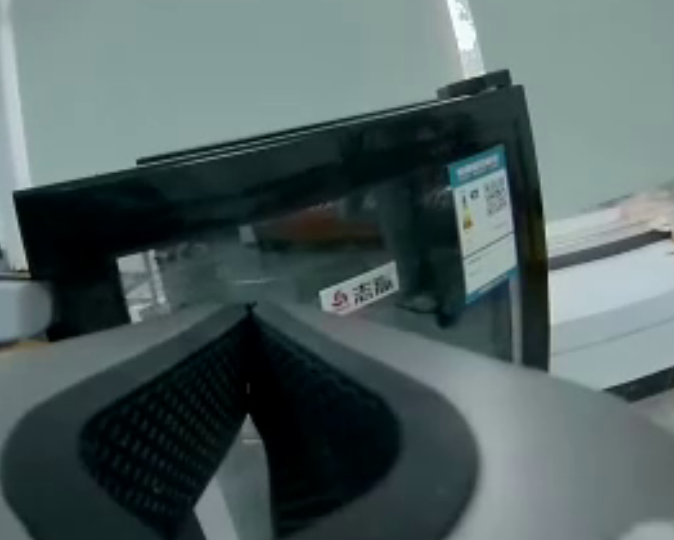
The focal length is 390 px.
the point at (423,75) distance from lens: 99 cm
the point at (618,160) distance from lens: 102 cm
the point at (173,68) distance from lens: 102 cm
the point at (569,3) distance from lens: 85 cm
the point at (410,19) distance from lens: 93 cm
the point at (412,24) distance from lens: 93 cm
